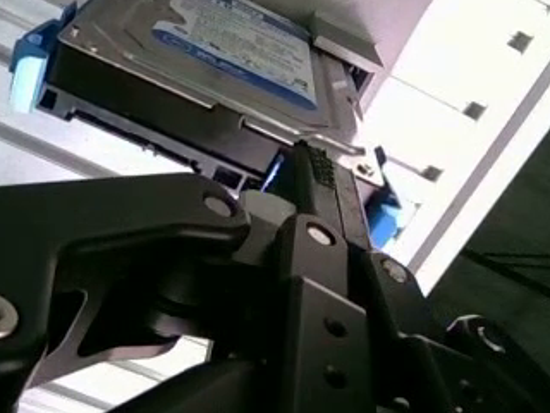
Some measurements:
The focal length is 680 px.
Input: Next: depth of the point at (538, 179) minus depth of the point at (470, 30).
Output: About 93 centimetres
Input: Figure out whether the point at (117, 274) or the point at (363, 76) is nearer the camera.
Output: The point at (117, 274)
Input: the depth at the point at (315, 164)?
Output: About 16 centimetres
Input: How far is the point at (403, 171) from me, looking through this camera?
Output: About 37 centimetres
